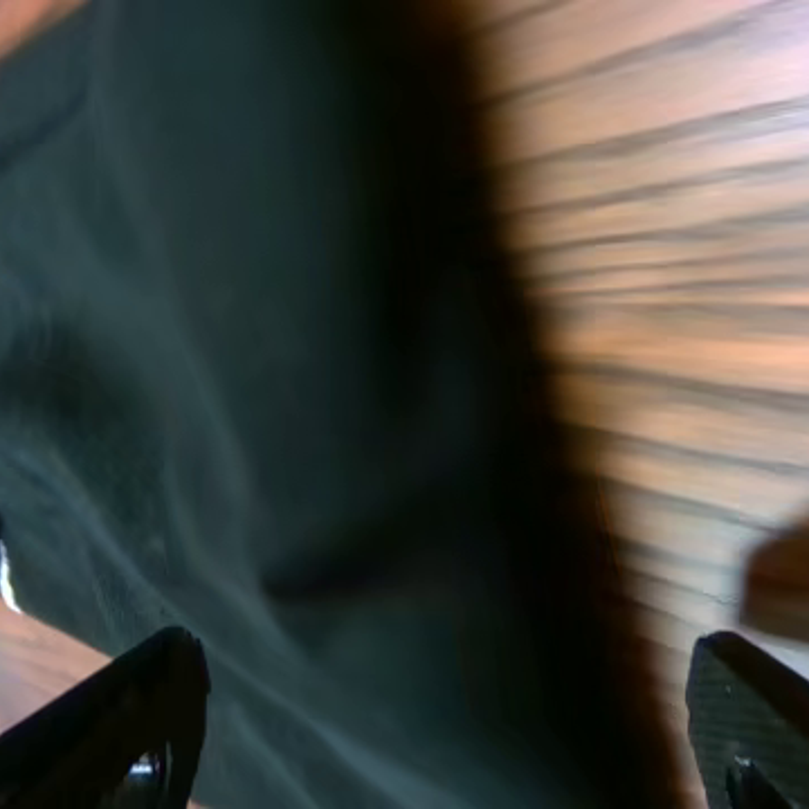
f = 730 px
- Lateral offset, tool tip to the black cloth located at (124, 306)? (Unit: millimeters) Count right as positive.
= -65
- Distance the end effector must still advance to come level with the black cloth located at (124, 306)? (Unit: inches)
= 2.7
